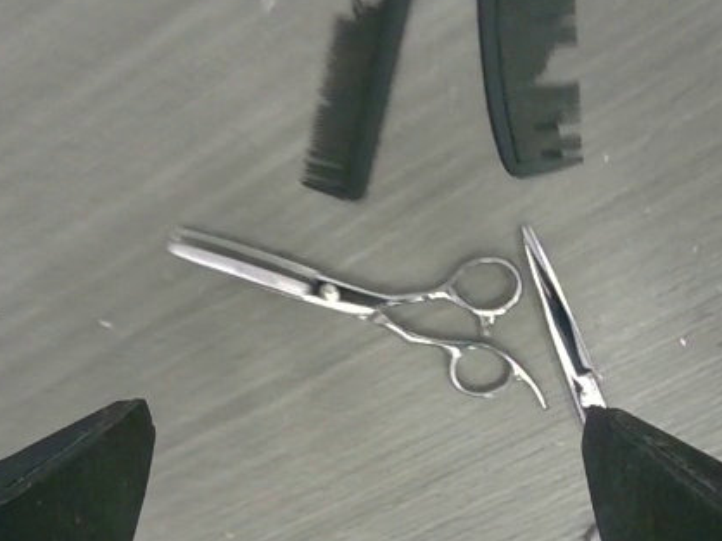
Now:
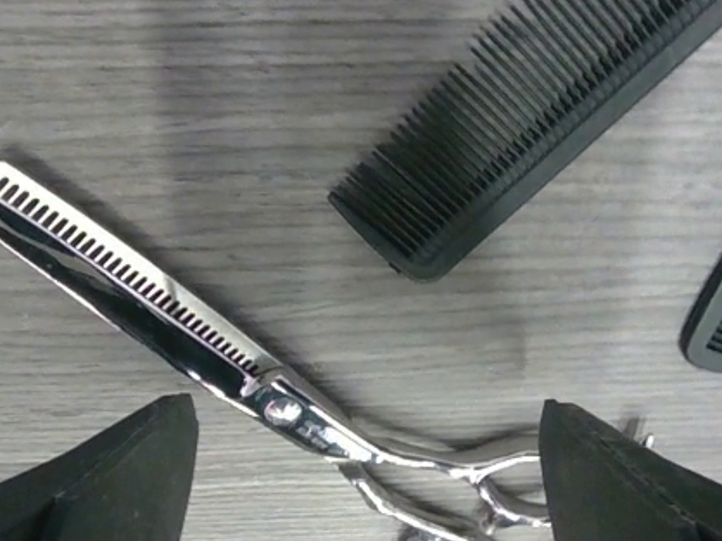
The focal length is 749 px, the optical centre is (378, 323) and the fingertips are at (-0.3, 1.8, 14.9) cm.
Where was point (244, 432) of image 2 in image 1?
[328, 328]
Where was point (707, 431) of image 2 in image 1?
[569, 214]
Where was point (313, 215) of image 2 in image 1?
[301, 195]
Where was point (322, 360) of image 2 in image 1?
[344, 266]
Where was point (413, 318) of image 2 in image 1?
[370, 224]
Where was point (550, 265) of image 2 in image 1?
[414, 164]
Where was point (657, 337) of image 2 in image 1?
[494, 172]
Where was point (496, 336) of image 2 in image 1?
[414, 213]
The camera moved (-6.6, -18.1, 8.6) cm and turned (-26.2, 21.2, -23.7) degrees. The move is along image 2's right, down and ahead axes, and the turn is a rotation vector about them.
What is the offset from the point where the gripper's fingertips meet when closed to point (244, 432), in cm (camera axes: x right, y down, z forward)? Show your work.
Same point in image 1: (328, 328)
Lens distortion: small
Without the rotation = (328, 328) rotated by (26.2, -21.2, 23.7) degrees = (92, -147)
Parallax in y = -147 − 432 = -579 px
Pixels from centre = -147 − 323 = -470 px
Depth = (focal length × move down − pixels from centre × move ahead) / parallax = (749 × (-18.1) − (-470) × 8.6) / (-579) = (-13556.9 − (-4042)) / (-579) = -9514.9 / (-579) = 16.4 cm
Right of the camera = (x − centre x) × depth / focal length = (244 − 378) × 16.4 / 749 = -2.9 cm
Down from the camera = (y − centre y) × depth / focal length = (432 − 323) × 16.4 / 749 = 2.4 cm
From the fingertips = (right, down, depth) − fingertips = (-2.9, 2.4, 16.4) − (-0.3, 1.8, 14.9) = (-2.6, 0.6, 1.5) cm
Between the fingers? maybe
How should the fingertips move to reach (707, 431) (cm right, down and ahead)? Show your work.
Same point in image 1: (569, 214)
Lens distortion: small
Without the rotation = (569, 214) rotated by (26.2, -21.2, 23.7) degrees = (408, -126)
Parallax in y = -126 − 431 = -557 px
Pixels from centre = -126 − 323 = -449 px
Depth = (focal length × move down − pixels from centre × move ahead) / parallax = (749 × (-18.1) − (-449) × 8.6) / (-557) = (-13556.9 − (-3861.4)) / (-557) = -9695.5 / (-557) = 17.4 cm
Right of the camera = (x − centre x) × depth / focal length = (707 − 378) × 17.4 / 749 = 7.6 cm
Down from the camera = (y − centre y) × depth / focal length = (431 − 323) × 17.4 / 749 = 2.5 cm
From the fingertips = (right, down, depth) − fingertips = (7.6, 2.5, 17.4) − (-0.3, 1.8, 14.9) = (7.9, 0.7, 2.5) cm
Between the fingers? no
